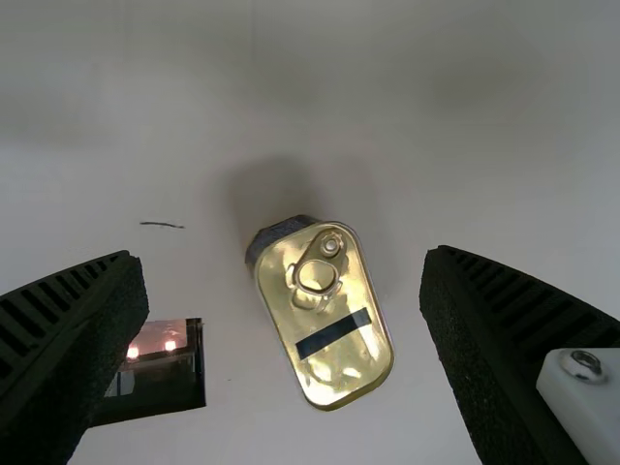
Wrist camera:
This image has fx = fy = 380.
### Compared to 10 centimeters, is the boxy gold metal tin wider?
no

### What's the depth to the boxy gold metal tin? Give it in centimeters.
~17.0 centimeters

